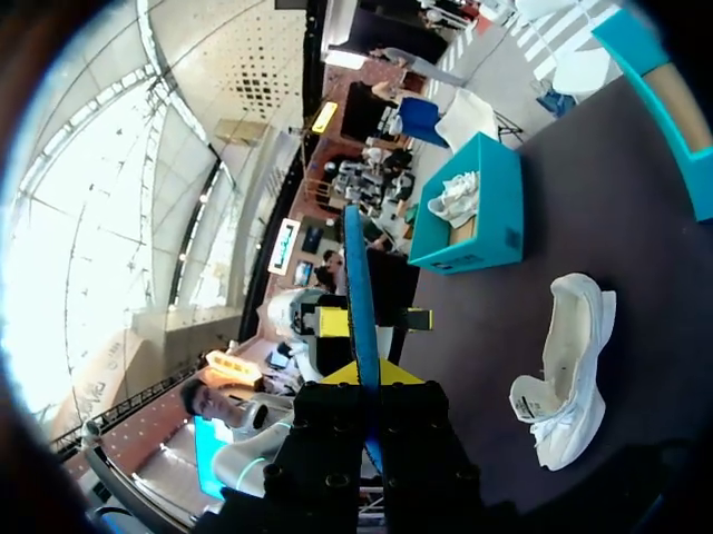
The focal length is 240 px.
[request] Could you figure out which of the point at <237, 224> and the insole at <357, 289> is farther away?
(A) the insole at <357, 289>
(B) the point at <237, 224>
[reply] (B) the point at <237, 224>
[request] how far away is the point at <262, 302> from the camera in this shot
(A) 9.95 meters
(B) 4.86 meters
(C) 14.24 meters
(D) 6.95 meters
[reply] (D) 6.95 meters
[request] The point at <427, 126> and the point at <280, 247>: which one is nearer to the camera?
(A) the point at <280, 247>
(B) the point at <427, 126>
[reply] (B) the point at <427, 126>
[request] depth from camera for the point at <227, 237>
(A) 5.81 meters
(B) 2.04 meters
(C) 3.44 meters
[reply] (A) 5.81 meters
